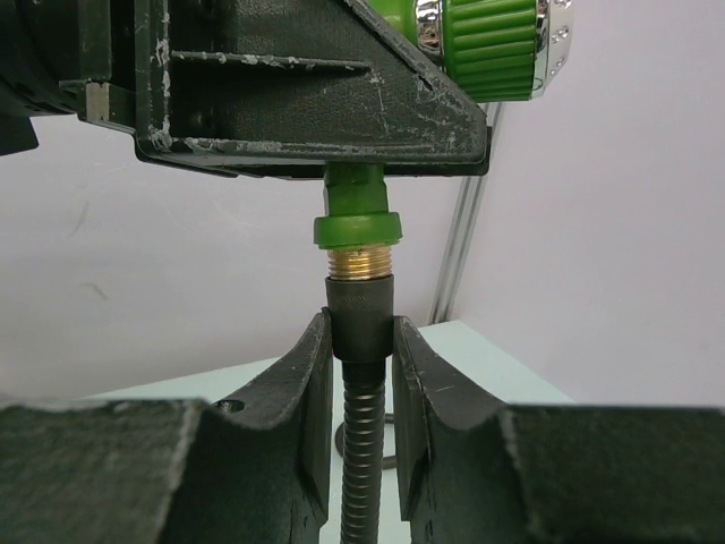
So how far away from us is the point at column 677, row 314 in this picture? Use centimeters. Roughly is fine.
approx. 56 cm
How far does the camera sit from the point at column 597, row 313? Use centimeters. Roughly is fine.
approx. 65 cm
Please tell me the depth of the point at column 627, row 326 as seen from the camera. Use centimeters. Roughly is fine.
approx. 62 cm
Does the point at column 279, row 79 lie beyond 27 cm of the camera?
no
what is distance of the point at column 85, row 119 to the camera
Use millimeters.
approx. 113 mm
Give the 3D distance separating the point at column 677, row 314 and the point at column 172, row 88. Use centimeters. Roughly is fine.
approx. 64 cm
